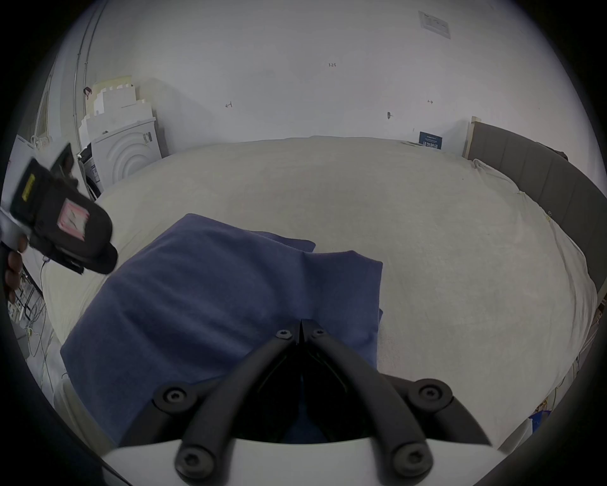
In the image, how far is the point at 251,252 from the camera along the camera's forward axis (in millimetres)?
153

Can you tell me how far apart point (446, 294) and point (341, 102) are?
1.09 metres

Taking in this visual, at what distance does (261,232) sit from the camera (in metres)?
0.21

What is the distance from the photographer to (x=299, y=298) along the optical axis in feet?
0.44

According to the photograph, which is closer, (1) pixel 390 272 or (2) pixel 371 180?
(1) pixel 390 272

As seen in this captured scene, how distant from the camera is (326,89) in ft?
2.52

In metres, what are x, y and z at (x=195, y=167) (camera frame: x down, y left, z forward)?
(-0.245, 0.352, 0.482)

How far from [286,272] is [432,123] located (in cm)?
129.4

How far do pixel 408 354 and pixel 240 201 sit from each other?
0.30 metres

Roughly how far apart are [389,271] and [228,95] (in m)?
1.29

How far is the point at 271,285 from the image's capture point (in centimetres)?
14.0

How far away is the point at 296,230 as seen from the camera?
0.710ft

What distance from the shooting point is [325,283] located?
5.52 inches

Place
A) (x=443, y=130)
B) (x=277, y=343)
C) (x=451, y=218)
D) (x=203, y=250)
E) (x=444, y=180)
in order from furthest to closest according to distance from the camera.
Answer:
(x=443, y=130) → (x=444, y=180) → (x=451, y=218) → (x=203, y=250) → (x=277, y=343)

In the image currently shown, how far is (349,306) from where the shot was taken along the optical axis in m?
0.13

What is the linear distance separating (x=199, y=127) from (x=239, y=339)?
140.3cm

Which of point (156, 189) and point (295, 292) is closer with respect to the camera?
point (295, 292)

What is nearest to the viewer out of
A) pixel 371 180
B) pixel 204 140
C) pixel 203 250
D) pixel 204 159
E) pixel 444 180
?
pixel 203 250

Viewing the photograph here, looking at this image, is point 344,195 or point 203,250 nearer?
point 203,250

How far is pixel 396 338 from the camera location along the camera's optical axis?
12.0cm

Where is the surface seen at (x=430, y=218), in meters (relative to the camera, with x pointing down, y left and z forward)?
(-0.040, -0.201, 0.237)

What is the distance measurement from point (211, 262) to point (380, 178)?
351mm

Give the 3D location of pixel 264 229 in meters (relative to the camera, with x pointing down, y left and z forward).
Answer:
(-0.017, 0.049, 0.219)
